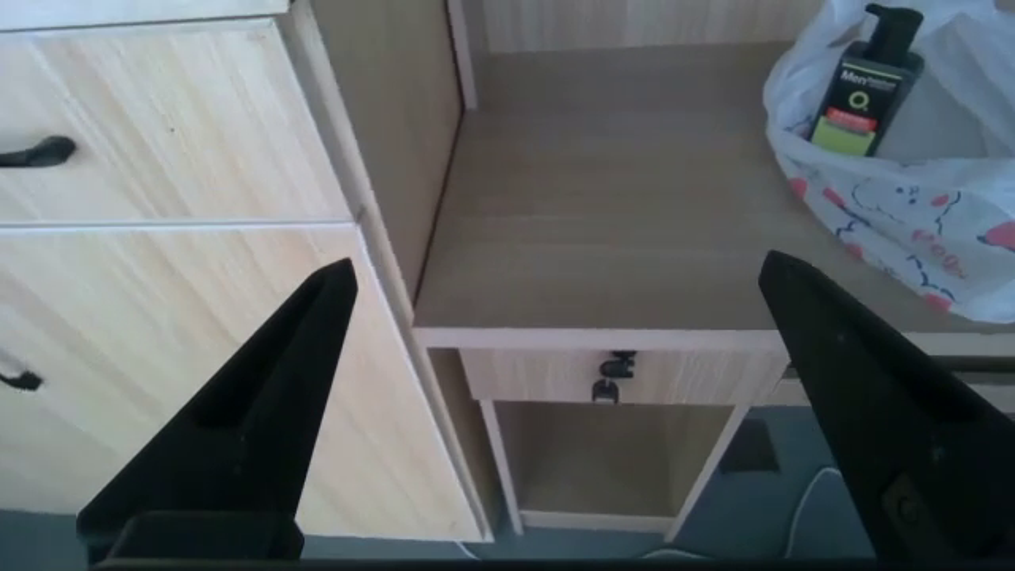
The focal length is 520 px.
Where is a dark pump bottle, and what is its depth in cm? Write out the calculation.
Location: (879, 68)
Edges: (840, 64), (904, 96)
Span in the image = √((904 - 840)² + (96 - 64)²) = 72 px
Physical span ≈ 6.0 cm
Depth = focal length · physical span / span in the image = 520 · 6.0 / 72 = 43.3 cm
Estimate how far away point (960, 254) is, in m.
0.369
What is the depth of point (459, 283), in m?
0.459
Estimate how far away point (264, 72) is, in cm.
27.3
